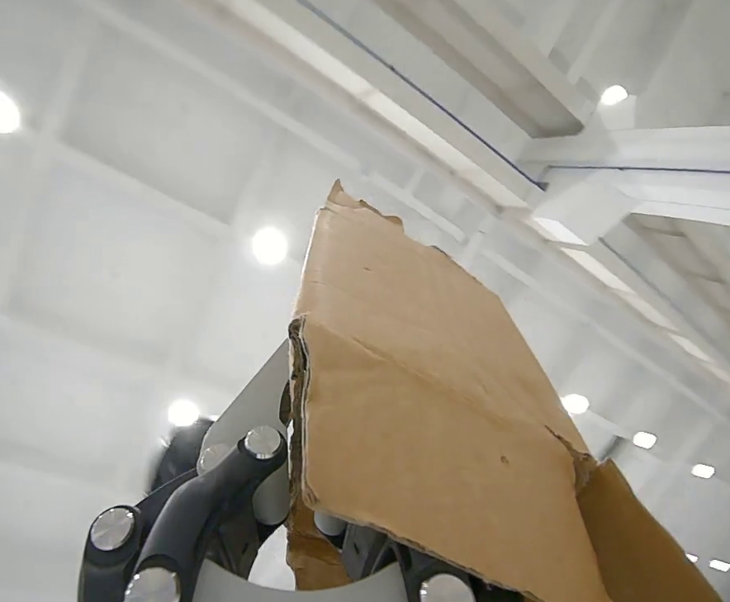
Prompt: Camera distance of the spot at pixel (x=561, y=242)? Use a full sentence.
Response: Looking through the camera, the spot at pixel (x=561, y=242) is about 4.09 m away.

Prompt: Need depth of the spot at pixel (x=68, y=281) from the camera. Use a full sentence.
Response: Relative to the camera, the spot at pixel (x=68, y=281) sits at a depth of 3.22 m.

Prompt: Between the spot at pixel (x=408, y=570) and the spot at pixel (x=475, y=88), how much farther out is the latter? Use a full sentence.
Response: The depth of the spot at pixel (x=475, y=88) exceeds that of the spot at pixel (x=408, y=570) by 3.80 m.

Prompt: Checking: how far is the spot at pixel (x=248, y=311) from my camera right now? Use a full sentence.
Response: The spot at pixel (x=248, y=311) lies at roughly 3.78 m from the camera.

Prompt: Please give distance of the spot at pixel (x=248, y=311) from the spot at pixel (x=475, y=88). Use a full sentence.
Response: The 3D distance between the spot at pixel (x=248, y=311) and the spot at pixel (x=475, y=88) comes to 3.00 m.

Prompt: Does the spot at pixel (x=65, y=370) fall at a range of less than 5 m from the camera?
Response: Yes.

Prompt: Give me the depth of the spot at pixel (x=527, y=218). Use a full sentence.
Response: In this image, the depth of the spot at pixel (x=527, y=218) is roughly 4.00 m.

